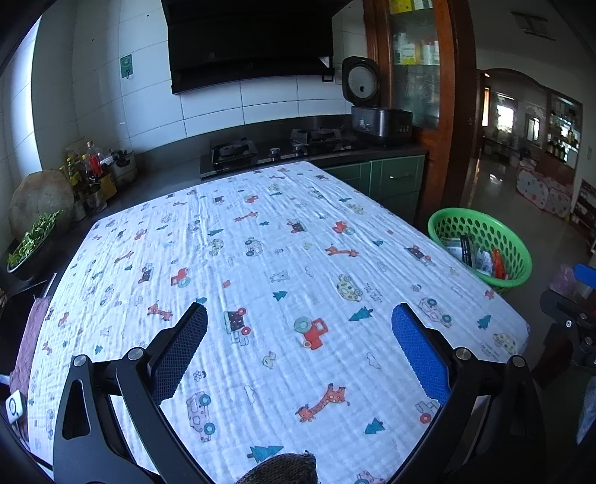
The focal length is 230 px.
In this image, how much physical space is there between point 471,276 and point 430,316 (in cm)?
11.6

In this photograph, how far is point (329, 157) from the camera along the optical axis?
0.863 metres

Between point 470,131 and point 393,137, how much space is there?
52.6 centimetres

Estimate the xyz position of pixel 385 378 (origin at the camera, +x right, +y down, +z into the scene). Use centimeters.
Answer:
(8.4, 13.6, 18.5)

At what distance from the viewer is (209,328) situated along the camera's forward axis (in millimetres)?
248

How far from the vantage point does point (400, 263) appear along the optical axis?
32.0 centimetres

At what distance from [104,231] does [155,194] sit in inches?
9.92

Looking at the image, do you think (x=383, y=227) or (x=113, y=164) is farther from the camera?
(x=113, y=164)

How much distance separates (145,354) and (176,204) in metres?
0.592

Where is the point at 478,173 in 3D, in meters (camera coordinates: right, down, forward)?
(3.125, -1.174, 2.991)

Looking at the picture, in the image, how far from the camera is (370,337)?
0.227 metres

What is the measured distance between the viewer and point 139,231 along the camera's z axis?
0.461m

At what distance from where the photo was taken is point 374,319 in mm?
245

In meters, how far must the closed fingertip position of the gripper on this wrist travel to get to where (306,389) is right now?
0.120

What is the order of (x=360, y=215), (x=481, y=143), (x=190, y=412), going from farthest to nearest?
1. (x=481, y=143)
2. (x=360, y=215)
3. (x=190, y=412)

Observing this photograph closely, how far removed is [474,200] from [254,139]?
251.0 centimetres

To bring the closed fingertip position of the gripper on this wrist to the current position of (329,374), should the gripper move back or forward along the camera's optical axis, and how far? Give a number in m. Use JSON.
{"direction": "forward", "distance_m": 0.066}

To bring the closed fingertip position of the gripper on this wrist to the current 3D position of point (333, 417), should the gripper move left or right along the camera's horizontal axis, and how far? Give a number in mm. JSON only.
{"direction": "right", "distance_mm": 30}

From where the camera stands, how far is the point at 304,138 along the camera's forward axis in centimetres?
101.6

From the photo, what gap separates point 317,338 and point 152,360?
0.650ft

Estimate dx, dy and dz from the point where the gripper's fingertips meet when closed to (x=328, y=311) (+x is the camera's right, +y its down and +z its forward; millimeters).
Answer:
(34, 50, 132)

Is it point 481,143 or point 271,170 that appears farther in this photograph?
point 481,143

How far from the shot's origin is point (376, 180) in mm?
1000

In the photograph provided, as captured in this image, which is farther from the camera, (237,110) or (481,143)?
(481,143)

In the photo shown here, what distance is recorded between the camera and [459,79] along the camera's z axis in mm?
709

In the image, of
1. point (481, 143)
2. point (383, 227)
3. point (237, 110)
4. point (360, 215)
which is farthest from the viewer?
point (481, 143)

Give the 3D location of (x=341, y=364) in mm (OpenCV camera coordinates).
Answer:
(42, 125, 205)
